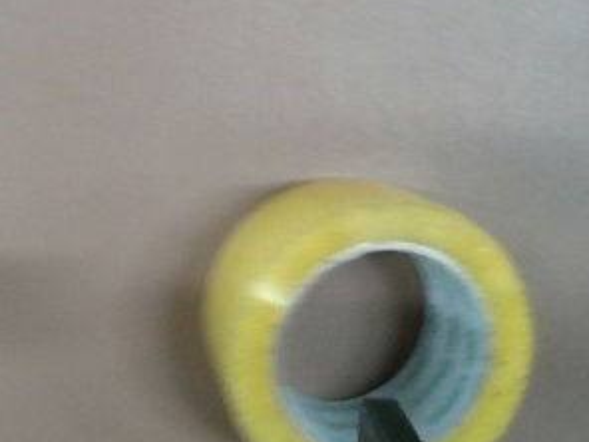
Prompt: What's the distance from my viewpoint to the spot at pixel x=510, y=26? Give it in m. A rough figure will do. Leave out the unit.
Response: 0.31

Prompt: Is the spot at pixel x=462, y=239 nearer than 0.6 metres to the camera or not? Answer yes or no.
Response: yes

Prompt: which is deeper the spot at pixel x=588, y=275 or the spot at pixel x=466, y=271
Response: spot at pixel x=588, y=275

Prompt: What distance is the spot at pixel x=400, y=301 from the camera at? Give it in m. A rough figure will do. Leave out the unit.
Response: 0.32

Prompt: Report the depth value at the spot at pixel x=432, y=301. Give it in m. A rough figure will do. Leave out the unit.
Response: 0.32

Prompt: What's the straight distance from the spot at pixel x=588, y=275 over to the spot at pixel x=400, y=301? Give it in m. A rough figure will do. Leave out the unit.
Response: 0.08

